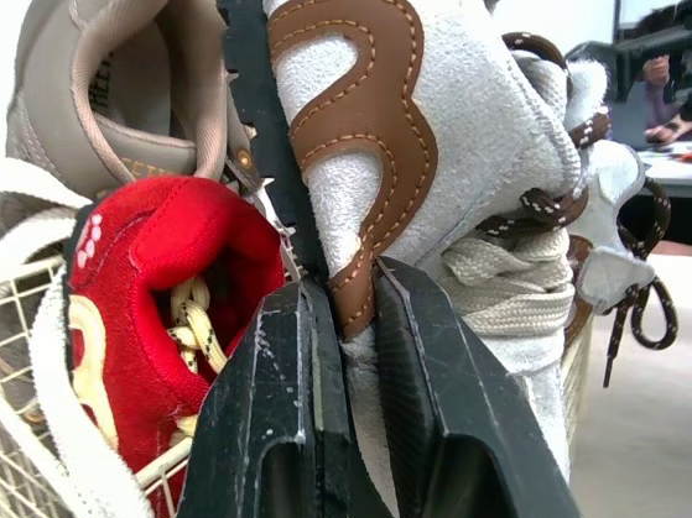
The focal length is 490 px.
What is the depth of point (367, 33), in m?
0.088
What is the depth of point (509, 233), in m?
0.100
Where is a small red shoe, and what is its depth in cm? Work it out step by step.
Pixel: (173, 260)
Edges: (88, 407), (222, 186)
Apparent size = √((222 − 88)² + (407 − 186)²) = 258 px
True size ≈ 6.9 cm
Depth = focal length × true size ÷ apparent size = 490 × 6.9 ÷ 258 = 13.1 cm
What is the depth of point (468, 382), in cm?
6.2
